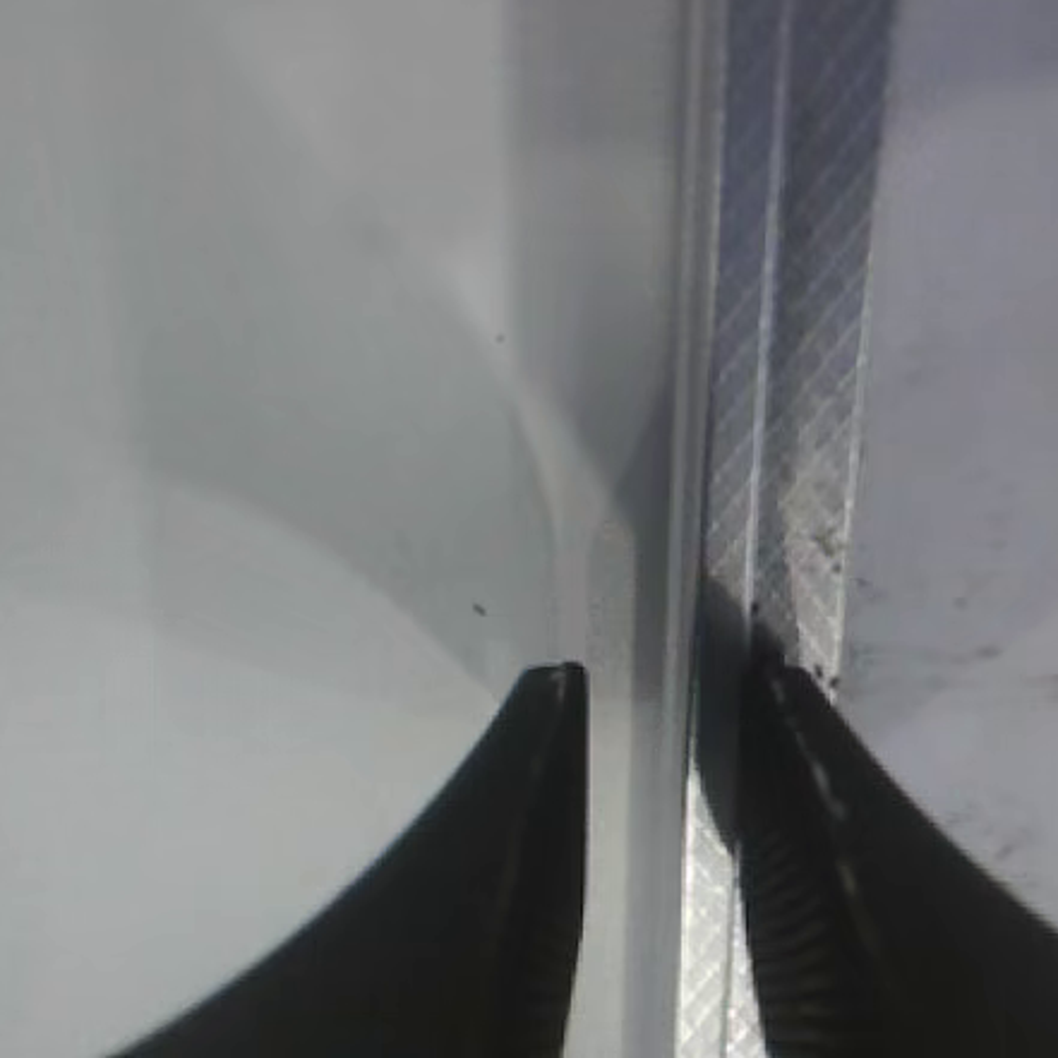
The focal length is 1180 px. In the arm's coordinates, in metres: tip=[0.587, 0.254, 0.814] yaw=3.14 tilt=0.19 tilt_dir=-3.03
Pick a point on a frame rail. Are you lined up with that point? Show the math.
Frame rail: pixel (800, 387)
Going straight down, the gripper lands at: (656, 752)
Error right in the image ≈ 0.013 m
Error up in the image ≈ 0.041 m
Image right, in the arm's axes = (cos(yaw), sin(yaw)) = (cos(3.14), sin(3.14)) = (-1.000, 0.002)
Image up, in the arm's axes = (-sin(yaw), cos(yaw)) = (-0.002, -1.000)
Move = error right * image right + error up * image up = 0.013 * (-1.000, 0.002) + 0.041 * (-0.002, -1.000) = (-0.013, -0.041) m
Goal = tip + move = (0.587, 0.254) + (-0.013, -0.041) = (0.574, 0.213) m
Distance to move = sqrt((-0.013)^2 + (-0.041)^2) = 0.043 m
Lined up (within 0.02 m)? 0.043 >= 0.02, so no
